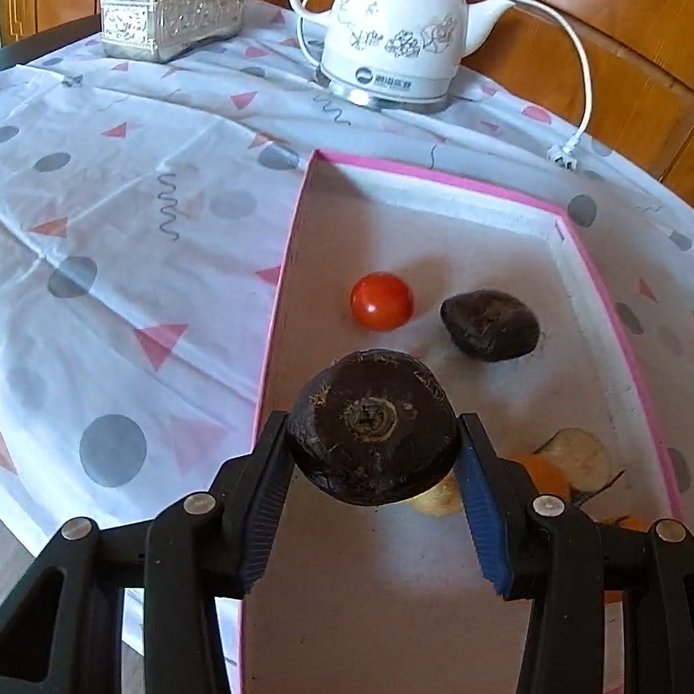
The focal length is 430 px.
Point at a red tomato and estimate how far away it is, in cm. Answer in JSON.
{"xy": [381, 300], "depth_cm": 19.5}
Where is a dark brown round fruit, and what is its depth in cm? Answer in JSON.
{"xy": [373, 427], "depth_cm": 10.3}
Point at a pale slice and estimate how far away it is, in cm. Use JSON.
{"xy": [581, 455], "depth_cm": 16.0}
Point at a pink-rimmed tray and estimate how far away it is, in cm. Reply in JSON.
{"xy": [432, 178], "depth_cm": 27.6}
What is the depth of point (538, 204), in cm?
28.8
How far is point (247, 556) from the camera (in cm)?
6.6
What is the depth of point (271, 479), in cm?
8.9
